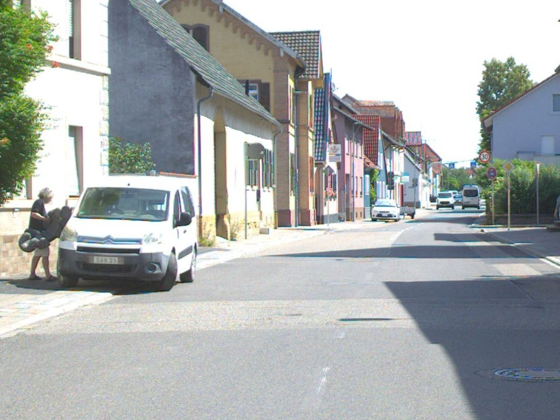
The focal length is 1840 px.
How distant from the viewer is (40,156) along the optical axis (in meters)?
30.1

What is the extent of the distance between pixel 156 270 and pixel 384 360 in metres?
12.4

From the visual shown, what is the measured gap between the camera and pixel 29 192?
30027 millimetres

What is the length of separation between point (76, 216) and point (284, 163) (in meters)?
44.0

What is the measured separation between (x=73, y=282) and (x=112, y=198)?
2.41m

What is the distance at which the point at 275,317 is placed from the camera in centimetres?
2117

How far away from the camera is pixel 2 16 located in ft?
95.4

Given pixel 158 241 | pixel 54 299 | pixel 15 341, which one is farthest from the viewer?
pixel 158 241

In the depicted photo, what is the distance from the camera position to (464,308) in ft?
72.1

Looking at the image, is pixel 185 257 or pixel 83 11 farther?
pixel 83 11

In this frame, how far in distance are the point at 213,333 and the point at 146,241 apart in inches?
355

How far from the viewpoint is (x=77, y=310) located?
23167 mm

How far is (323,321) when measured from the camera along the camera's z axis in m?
20.3

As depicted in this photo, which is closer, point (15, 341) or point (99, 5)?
point (15, 341)

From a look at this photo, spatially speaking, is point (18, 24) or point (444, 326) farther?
point (18, 24)

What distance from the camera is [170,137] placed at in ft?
165

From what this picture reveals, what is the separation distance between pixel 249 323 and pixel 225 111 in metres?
33.2

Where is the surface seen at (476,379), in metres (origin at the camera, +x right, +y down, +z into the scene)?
(1.52, 1.31, 14.21)

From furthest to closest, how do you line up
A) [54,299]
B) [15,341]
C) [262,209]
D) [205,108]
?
1. [262,209]
2. [205,108]
3. [54,299]
4. [15,341]

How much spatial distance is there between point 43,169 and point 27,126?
187cm

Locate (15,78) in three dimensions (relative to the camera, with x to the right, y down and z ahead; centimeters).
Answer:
(-428, -212, 3002)

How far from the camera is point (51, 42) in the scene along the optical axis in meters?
30.3

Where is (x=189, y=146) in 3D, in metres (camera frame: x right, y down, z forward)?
(-2.45, -1.73, 50.36)
